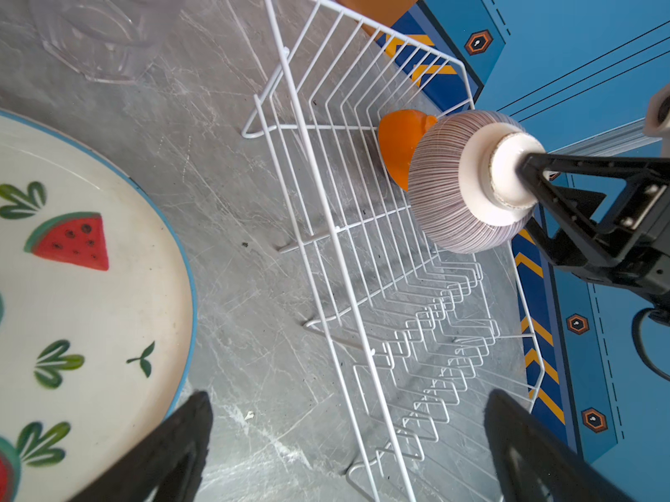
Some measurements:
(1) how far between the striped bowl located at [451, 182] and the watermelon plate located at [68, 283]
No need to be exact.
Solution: 25 cm.
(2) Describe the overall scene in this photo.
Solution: A white wire rack stands on a scuffed grey surface, with a striped rounded dish and an orange object at its far end and a dark robotic gripper close to the dish. On the left are a cream plate decorated with watermelon slices and green leaves, and a clear container. A blue backdrop with orange chevrons and hexagon shapes is behind the rack.
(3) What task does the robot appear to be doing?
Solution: It appears to be handling dishes at a wire rack, either putting a striped dish in or taking it out.
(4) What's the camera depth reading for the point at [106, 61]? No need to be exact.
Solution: 22 cm.
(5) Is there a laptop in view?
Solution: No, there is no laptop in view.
